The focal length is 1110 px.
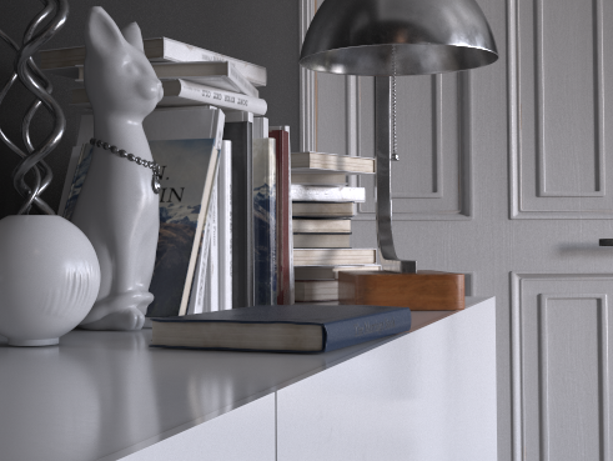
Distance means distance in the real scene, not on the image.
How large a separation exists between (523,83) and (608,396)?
0.99 m

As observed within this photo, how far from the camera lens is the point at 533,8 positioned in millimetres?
3446

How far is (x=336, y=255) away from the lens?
2.03m

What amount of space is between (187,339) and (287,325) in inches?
4.2

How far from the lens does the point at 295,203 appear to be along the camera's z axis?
6.73ft

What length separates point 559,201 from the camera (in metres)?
3.44

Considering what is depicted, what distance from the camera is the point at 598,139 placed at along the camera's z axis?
3.43 m

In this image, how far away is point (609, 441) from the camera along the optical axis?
3428 mm

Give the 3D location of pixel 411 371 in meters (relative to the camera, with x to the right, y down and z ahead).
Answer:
(0.12, 0.16, 1.29)

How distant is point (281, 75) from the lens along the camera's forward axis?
3.10m

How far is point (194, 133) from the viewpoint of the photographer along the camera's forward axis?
1559mm

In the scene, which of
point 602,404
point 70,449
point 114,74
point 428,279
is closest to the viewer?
point 70,449

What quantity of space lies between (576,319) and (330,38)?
6.43ft

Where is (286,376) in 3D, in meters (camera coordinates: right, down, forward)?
(-0.02, 0.11, 0.87)

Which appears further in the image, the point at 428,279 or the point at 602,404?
the point at 602,404

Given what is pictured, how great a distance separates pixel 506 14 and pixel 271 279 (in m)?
1.99

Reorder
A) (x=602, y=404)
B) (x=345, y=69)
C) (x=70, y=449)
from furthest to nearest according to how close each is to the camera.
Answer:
(x=602, y=404)
(x=345, y=69)
(x=70, y=449)

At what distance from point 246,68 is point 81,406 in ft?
3.55

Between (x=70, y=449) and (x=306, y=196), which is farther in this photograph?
(x=306, y=196)

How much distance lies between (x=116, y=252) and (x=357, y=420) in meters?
0.43

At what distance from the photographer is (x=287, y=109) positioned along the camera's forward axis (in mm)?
3153

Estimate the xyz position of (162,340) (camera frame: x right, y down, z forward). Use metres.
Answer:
(-0.14, 0.11, 1.10)
